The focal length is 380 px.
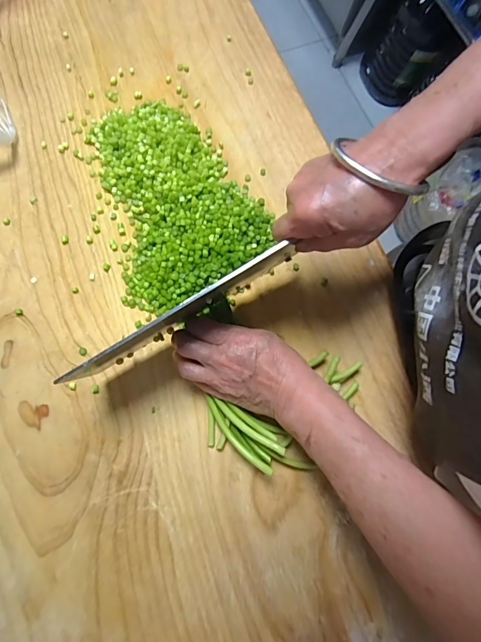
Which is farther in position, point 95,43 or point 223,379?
point 95,43

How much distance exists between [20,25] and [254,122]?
0.371 m

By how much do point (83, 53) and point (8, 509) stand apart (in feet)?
1.781

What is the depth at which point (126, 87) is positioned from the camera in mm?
429

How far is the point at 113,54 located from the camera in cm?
43.1

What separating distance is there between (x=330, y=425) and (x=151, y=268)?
221 millimetres

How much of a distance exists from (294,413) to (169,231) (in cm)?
21.6

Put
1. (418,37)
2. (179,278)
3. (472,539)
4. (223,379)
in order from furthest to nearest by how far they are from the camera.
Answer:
(418,37) → (179,278) → (223,379) → (472,539)

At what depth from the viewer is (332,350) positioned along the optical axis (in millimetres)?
417

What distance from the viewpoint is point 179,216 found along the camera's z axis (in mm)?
401

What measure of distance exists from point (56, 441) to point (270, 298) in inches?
10.22

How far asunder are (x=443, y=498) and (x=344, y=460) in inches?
2.46

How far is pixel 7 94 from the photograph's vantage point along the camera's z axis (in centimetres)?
41.5

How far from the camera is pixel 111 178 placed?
0.406m

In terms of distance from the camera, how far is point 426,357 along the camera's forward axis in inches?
12.50

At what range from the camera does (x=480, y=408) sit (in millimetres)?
260

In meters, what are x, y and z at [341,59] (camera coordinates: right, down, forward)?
(0.397, -1.034, 1.364)

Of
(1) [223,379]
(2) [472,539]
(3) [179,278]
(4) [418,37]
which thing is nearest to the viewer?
(2) [472,539]

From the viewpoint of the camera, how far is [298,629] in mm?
393

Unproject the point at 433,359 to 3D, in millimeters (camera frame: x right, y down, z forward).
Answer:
(135, 21, 308)

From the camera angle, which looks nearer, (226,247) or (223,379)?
(223,379)

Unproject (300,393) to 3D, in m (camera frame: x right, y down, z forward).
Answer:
(0.046, 0.055, 0.349)

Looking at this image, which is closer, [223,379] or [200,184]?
[223,379]
